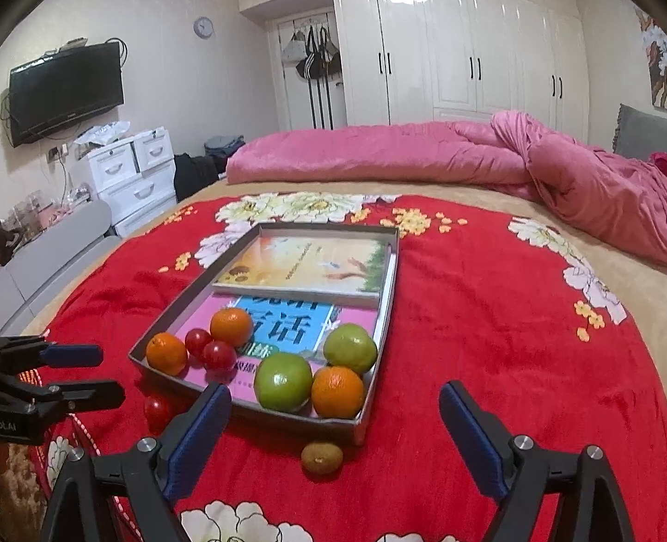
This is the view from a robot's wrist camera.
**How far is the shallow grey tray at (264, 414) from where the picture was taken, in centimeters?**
Maybe 16.5 cm.

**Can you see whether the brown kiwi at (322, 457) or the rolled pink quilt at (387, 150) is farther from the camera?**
It would be the rolled pink quilt.

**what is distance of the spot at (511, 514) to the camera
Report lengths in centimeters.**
Approximately 3.5 cm.

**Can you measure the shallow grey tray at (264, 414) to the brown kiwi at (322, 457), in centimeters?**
Looks like 4.7 cm.

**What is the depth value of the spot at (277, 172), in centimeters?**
The camera is 79.4 cm from the spot at (277, 172).

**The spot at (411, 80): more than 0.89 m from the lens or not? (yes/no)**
yes

